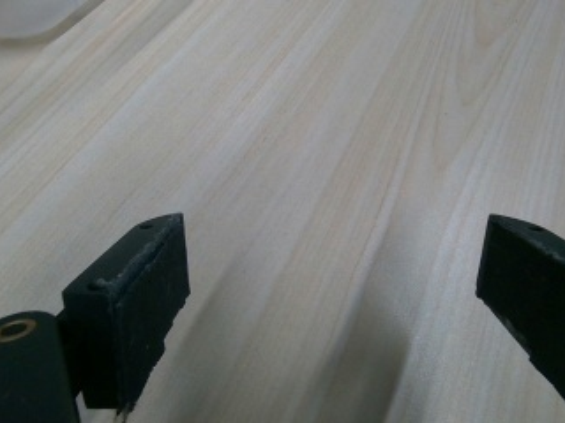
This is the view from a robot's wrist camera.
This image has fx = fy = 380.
Input: For point (235, 369) and point (216, 62), which is farther from the camera?
A. point (216, 62)
B. point (235, 369)
Output: A.
Input: How far is it from point (500, 67) over to point (235, 369)?
A. 18.1 cm
B. 28.3 cm
Output: A.
Input: Need to know the nearer one: point (341, 237) or point (500, 67).
A. point (341, 237)
B. point (500, 67)
Output: A.
Input: Please report the distance between the lens and point (392, 341).
A. 12.1 cm
B. 32.5 cm
C. 53.2 cm
D. 19.9 cm
Output: A.
